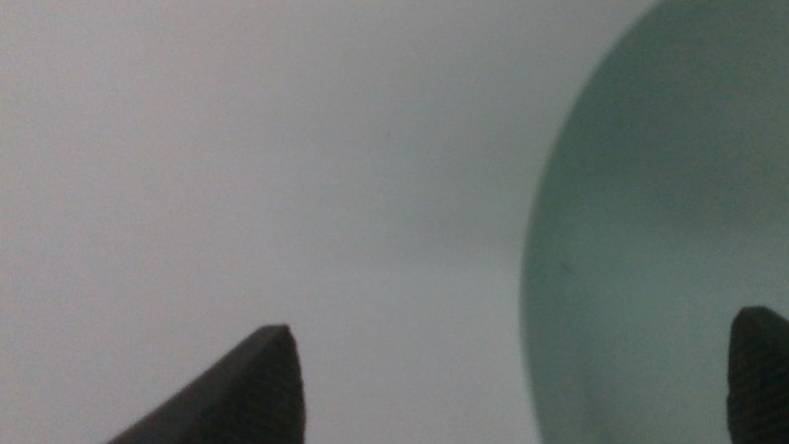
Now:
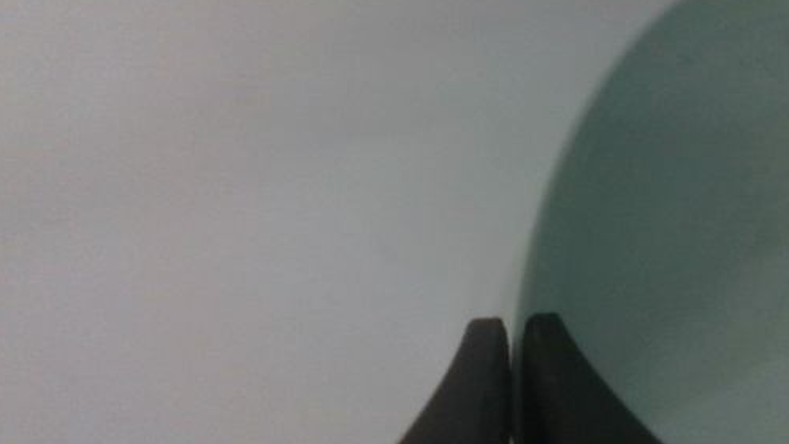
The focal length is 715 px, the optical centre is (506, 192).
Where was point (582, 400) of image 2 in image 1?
on the gripper
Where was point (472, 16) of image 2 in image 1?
out of view
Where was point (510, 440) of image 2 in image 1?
on the gripper
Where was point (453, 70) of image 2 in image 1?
out of view
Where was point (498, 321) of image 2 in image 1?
on the gripper
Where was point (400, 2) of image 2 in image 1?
out of view
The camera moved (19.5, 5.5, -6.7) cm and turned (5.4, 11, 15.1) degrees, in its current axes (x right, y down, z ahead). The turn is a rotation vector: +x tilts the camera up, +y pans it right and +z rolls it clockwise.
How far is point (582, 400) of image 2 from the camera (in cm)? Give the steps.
In image 1: it moves with the camera, so can't triangulate
Estimated depth ~ 8.7 cm
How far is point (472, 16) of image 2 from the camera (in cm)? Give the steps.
In image 1: out of view, so can't triangulate
Estimated depth ~ 27.9 cm
